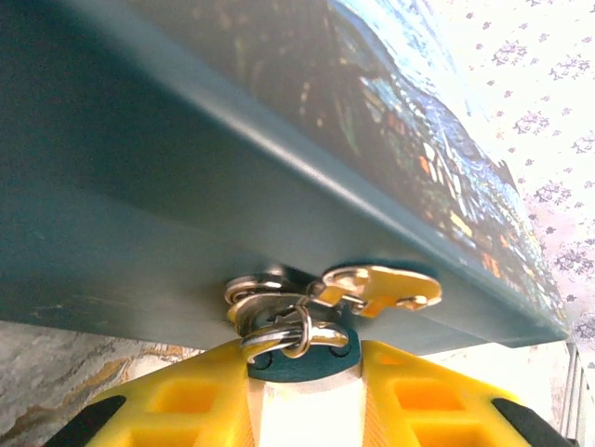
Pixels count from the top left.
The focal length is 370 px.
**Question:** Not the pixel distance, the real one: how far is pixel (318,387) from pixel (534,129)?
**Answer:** 644 millimeters

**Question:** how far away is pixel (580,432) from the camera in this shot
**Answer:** 467 millimeters

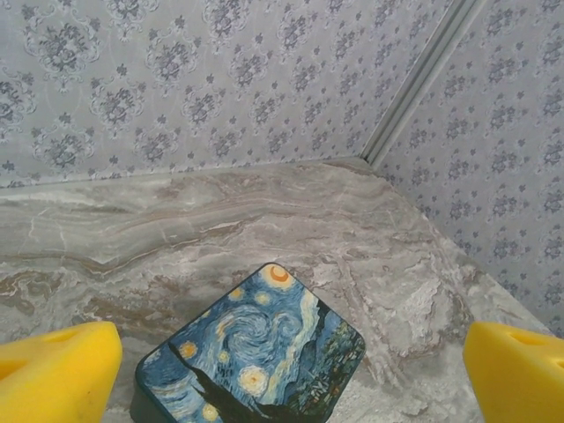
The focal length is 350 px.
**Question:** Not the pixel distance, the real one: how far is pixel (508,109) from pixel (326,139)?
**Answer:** 351 millimeters

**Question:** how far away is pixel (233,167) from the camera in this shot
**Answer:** 597 millimeters

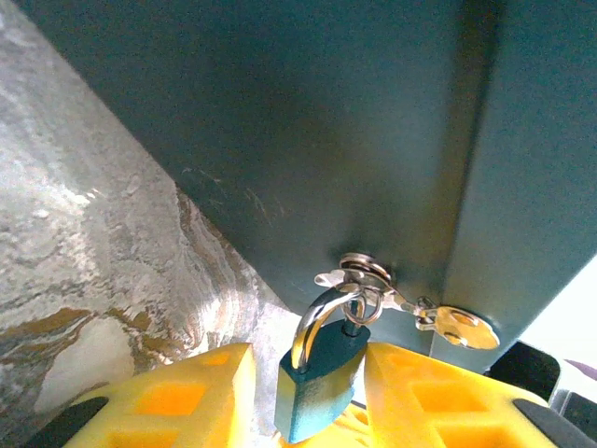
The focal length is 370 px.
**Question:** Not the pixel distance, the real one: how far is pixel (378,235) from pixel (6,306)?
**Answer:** 63 millimeters

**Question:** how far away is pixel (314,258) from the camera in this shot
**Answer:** 91 millimeters

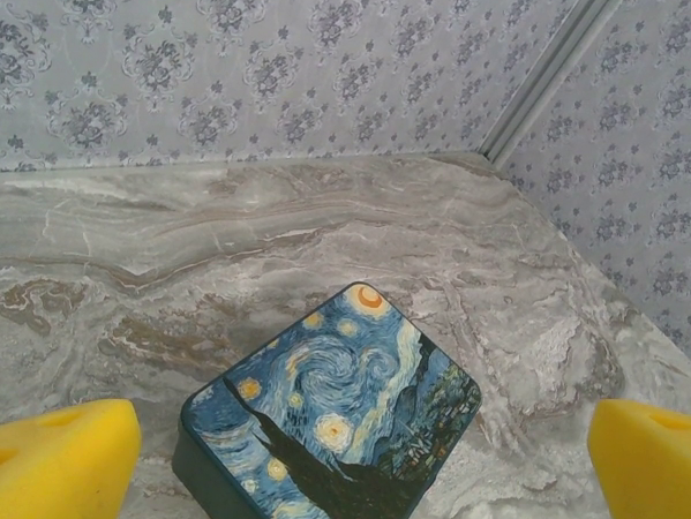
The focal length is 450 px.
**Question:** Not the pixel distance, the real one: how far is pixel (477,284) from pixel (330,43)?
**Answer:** 321 millimeters

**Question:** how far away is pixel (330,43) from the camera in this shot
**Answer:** 495 millimeters

